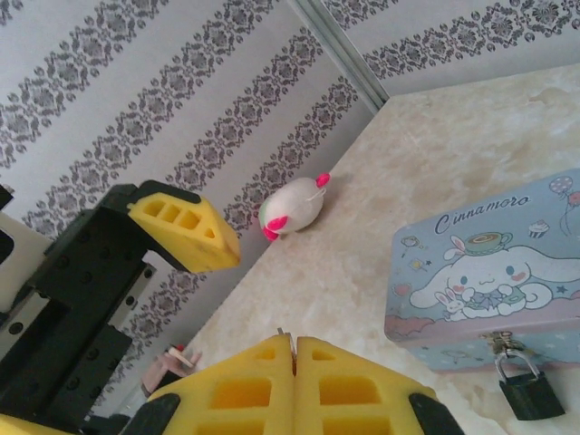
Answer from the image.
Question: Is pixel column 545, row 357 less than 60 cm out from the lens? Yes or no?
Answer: yes

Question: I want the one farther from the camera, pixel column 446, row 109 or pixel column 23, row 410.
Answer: pixel column 446, row 109

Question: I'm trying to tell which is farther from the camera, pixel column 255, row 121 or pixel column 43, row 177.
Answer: pixel column 255, row 121

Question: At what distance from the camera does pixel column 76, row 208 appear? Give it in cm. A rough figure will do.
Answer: 64 cm

